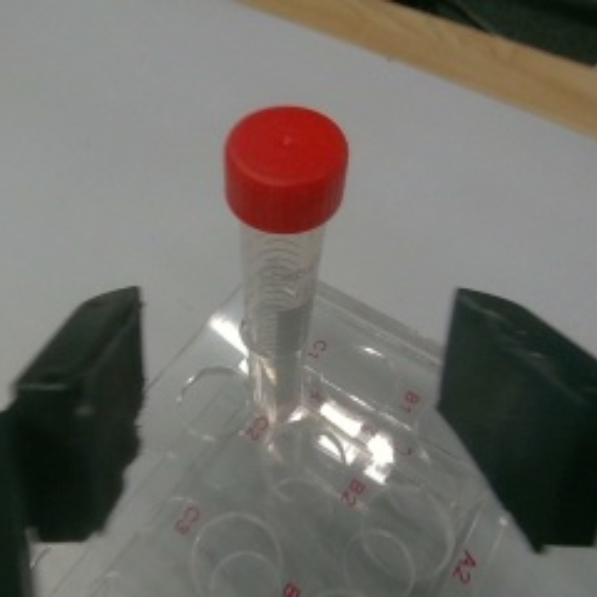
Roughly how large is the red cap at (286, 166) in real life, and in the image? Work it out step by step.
True size ~ 2.2 cm
Edge pixels: (286, 108), (286, 232)
Size in pixels = 232 - 108 = 124 px
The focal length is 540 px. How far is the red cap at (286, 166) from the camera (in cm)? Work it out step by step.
Depth = focal length * true size / size in pixels = 540 * 2.2 / 124 = 9.6 cm
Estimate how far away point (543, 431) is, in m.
0.072
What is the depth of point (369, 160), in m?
0.275
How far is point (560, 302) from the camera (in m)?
0.218
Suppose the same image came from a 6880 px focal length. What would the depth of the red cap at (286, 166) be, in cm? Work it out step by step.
Depth = focal length * true size / size in pixels = 6880 * 2.2 / 124 = 122.1 cm
